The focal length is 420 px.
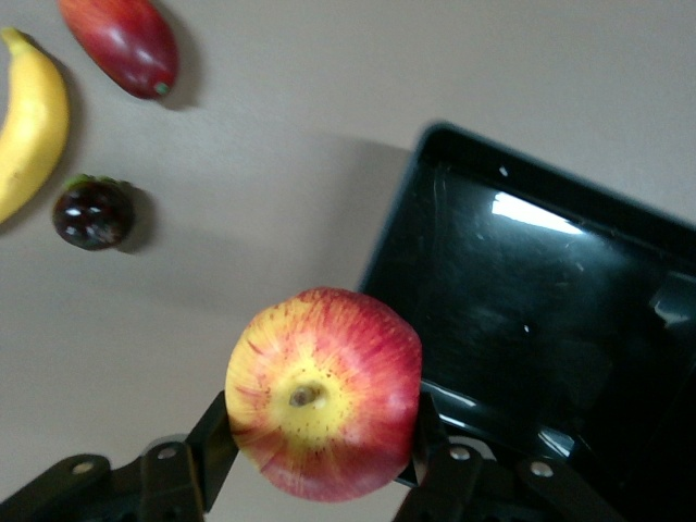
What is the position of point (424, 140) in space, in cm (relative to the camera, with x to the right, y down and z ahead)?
(4.6, -7.8, 26.3)

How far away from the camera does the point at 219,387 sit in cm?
41.1

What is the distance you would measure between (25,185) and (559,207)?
0.461 m

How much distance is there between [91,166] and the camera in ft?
1.258

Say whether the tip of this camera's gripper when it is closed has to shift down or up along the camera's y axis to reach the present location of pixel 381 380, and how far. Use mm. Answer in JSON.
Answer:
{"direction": "up", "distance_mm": 28}

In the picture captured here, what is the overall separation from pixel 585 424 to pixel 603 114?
10.89 inches

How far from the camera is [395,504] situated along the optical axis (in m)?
0.419

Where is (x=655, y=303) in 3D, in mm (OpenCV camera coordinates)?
(266, 34, 366)

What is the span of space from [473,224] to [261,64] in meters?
0.227

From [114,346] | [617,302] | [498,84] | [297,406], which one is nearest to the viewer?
[297,406]

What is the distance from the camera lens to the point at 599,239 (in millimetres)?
360

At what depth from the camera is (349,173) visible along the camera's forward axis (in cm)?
36.7

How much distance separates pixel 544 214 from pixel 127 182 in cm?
37.2

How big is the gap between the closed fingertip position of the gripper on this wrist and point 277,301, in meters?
0.237

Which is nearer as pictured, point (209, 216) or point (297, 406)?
point (297, 406)

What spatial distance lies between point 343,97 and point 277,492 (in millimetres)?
386

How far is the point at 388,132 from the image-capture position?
0.359m

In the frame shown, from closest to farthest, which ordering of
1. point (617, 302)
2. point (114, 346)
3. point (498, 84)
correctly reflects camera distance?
point (498, 84)
point (617, 302)
point (114, 346)

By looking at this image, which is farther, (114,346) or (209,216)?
(114,346)

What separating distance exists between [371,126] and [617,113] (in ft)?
0.663

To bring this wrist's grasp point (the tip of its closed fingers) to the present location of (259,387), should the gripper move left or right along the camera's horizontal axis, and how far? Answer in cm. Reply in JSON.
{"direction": "left", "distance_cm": 1.8}

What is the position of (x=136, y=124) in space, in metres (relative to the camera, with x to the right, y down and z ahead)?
(-0.192, -0.126, 0.374)

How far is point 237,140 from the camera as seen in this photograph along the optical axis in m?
0.369

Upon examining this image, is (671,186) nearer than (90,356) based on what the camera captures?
Yes

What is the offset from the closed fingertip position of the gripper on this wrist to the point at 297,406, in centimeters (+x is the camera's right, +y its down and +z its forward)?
(-0.6, -2.0, -3.8)

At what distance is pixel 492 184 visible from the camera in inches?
14.08

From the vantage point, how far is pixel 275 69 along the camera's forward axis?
1.170 feet
